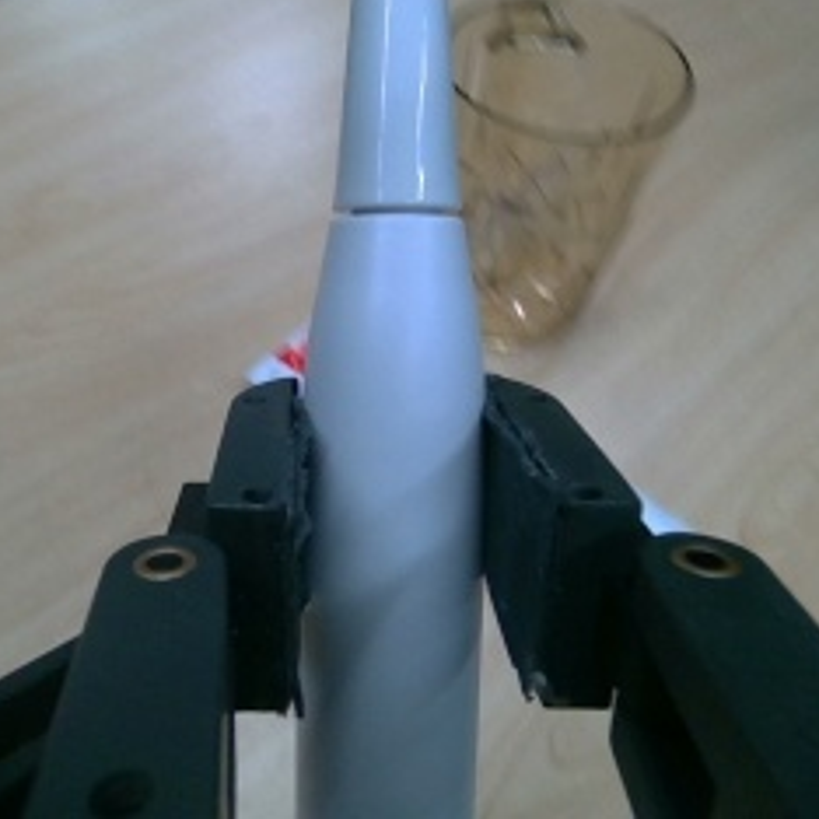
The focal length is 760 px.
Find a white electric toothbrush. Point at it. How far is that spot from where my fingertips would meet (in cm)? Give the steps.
Where the fingertips would meet: pixel (373, 449), depth ~ 11.4 cm
White electric toothbrush: pixel (393, 390), depth ~ 8.9 cm
Forward = object depth - fingertip depth = 8.9 - 11.4 = -2.5 cm
Right of the fingertips ~ 0.0 cm
Down from the fingertips ~ -0.9 cm
Total distance = sqrt(forward**2 + right**2 + down**2) = sqrt((-2.5)**2 + 0.0**2 + (-0.9)**2) = 2.7 cm
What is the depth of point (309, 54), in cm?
40.3
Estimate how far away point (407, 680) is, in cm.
9.0
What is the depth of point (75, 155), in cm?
35.6
